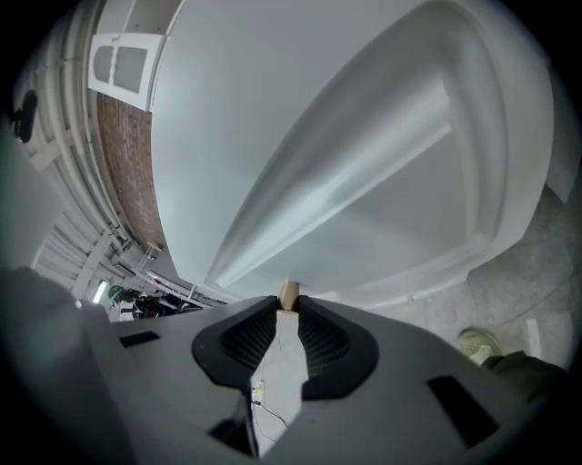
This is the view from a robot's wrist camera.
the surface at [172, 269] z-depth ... 1.6 m
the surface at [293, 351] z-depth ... 0.8 m
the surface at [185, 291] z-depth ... 1.6 m
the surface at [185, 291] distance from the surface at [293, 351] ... 1.8 m
